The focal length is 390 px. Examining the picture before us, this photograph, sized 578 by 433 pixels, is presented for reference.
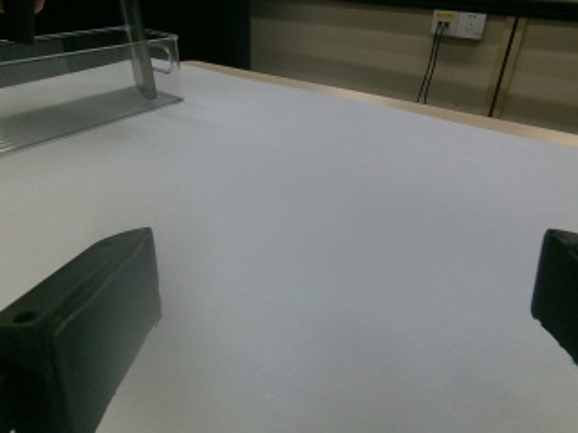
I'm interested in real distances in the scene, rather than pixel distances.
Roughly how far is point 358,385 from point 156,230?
6.37 inches

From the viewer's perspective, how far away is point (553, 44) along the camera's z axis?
4.006 feet

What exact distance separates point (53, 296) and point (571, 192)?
344 millimetres

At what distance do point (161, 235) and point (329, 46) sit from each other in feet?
5.02

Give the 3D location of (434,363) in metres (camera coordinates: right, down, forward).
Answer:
(0.064, 0.065, 0.169)

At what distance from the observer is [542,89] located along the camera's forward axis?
4.241ft

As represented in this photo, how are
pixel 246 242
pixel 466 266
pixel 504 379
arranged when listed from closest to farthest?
pixel 504 379, pixel 466 266, pixel 246 242

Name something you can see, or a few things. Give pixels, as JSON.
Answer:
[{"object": "ribbed clear tray", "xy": [38, 118]}]

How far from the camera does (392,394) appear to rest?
0.16 meters

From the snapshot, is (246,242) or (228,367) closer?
(228,367)

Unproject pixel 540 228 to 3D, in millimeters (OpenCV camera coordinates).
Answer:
(168, 8, 252)

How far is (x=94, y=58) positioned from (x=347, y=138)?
0.25 metres

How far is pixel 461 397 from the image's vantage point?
15.5 cm

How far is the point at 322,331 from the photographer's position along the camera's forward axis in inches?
7.36

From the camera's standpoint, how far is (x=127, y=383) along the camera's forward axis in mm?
167

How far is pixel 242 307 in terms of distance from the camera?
7.91 inches

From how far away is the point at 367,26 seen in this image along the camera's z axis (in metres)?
1.48

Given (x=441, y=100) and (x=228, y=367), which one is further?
(x=441, y=100)
